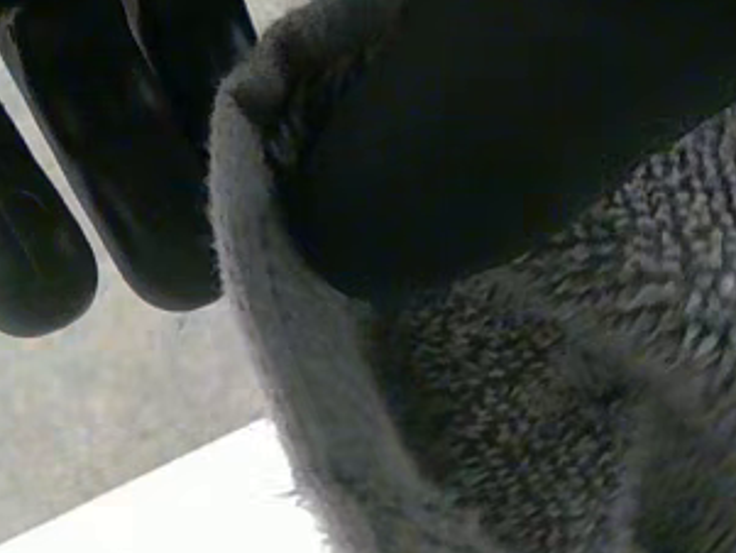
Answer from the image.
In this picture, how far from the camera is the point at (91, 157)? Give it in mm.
126
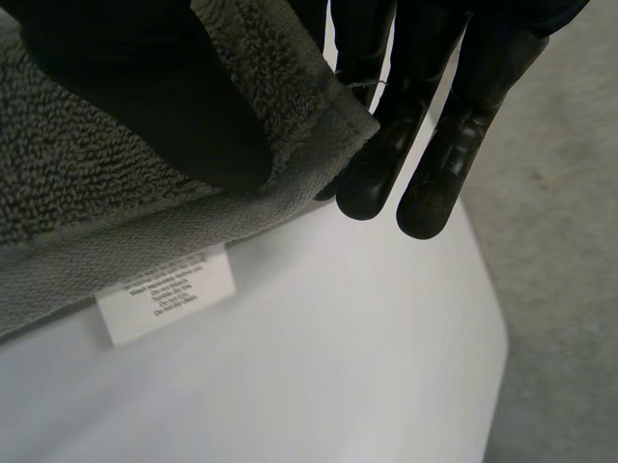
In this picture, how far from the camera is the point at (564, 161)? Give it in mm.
509
